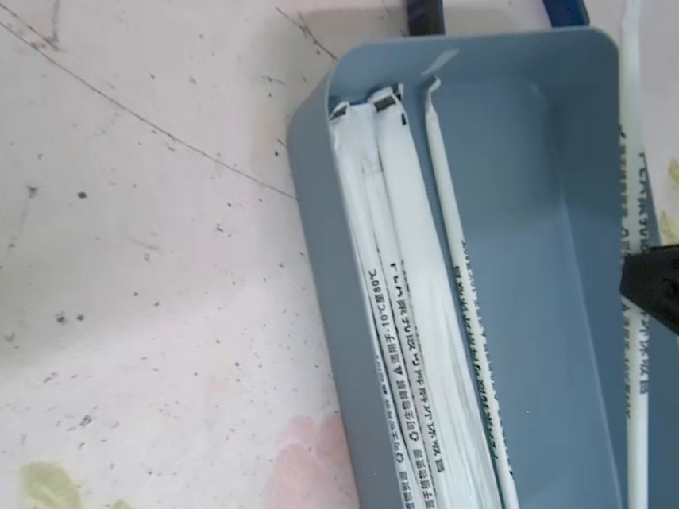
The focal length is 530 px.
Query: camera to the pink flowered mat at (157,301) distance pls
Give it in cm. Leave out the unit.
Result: 19.4
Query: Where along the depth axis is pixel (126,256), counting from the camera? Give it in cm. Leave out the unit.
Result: 18.9
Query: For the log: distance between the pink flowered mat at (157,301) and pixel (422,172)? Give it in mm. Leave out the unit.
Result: 141
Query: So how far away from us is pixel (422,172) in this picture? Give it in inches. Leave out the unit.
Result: 10.6
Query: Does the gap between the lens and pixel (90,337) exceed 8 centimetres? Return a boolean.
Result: True
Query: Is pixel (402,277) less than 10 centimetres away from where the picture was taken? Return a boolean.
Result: False
